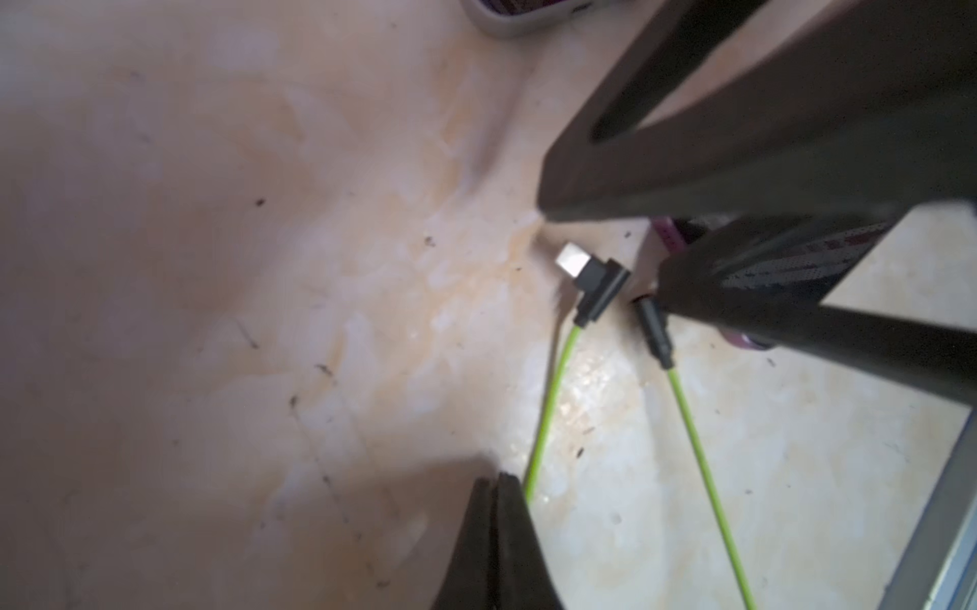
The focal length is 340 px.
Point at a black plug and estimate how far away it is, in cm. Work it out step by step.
Position in the image: (649, 312)
Edges: (643, 295), (671, 368)
Size in pixels = √((671 − 643)² + (368 − 295)²) = 78 px
True size ≈ 2.4 cm
Depth = focal length × true size / size in pixels = 340 × 2.4 / 78 = 10.5 cm
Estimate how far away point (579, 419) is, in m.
0.11
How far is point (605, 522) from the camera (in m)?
0.11
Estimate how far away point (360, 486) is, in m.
0.09
